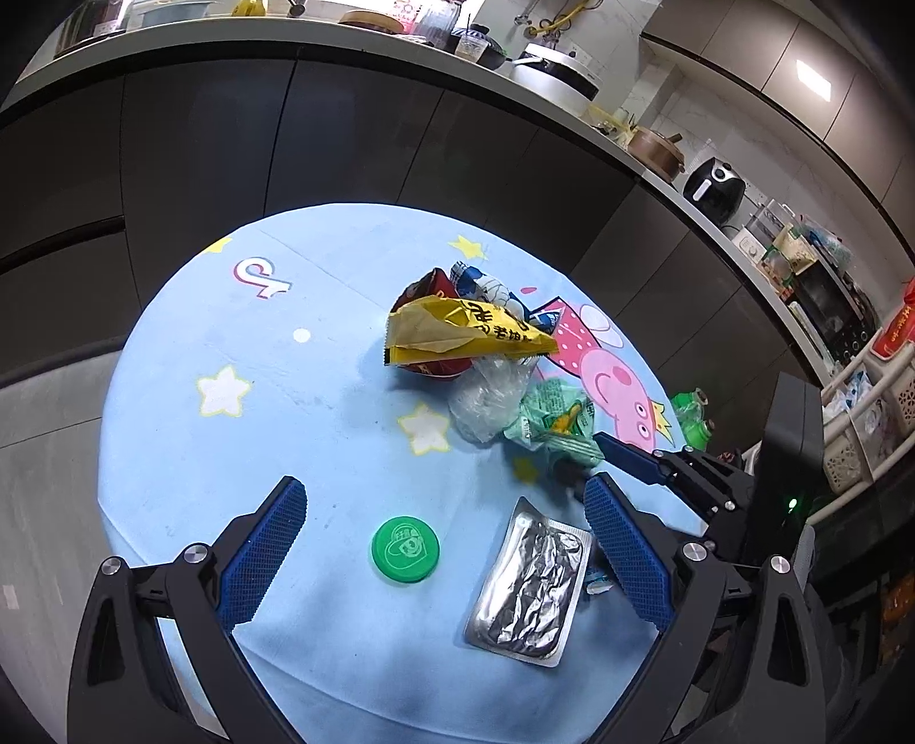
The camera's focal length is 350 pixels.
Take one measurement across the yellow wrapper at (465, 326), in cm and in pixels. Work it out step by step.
True span: about 9.3 cm
Endpoints: (387, 332), (527, 323)
Apparent span = sqrt((527 - 387)^2 + (332 - 323)^2) = 140 px
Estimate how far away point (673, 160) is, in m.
1.099
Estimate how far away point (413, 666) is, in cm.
13.8
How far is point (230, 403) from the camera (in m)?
0.185
